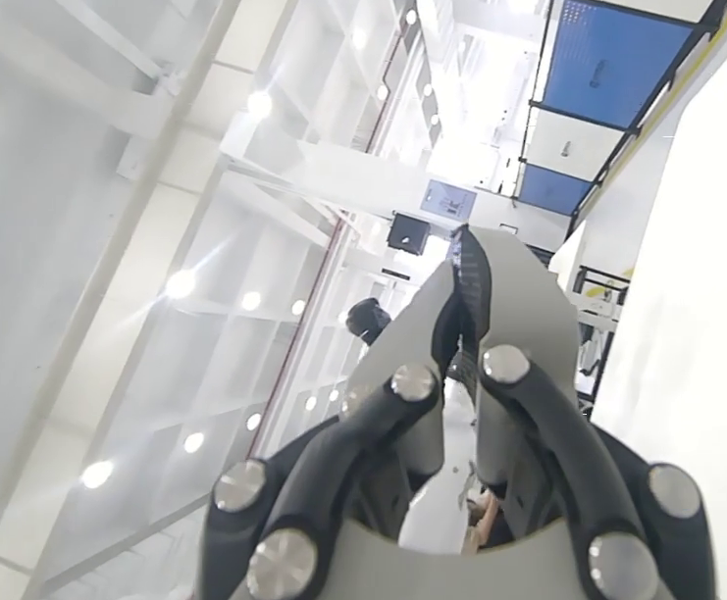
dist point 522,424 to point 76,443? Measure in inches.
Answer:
approximately 161.1 in
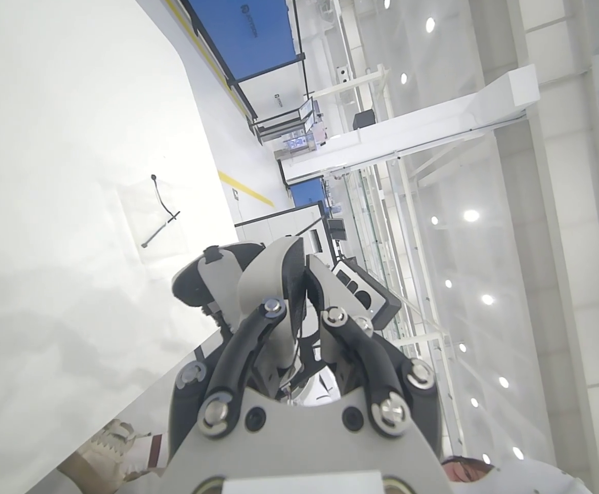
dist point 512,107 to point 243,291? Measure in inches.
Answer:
approximately 150.6 in
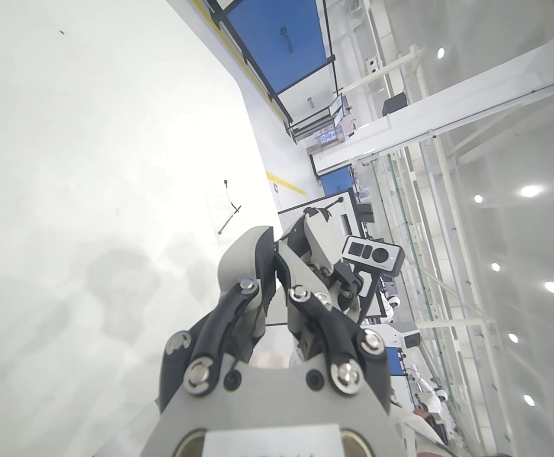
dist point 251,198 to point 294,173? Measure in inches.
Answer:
approximately 88.7 in
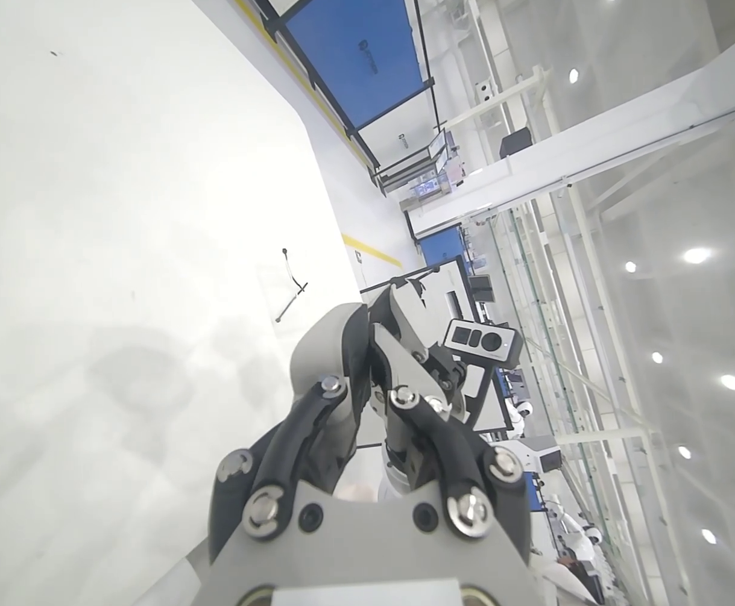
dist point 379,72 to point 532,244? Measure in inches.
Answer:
approximately 127.5 in
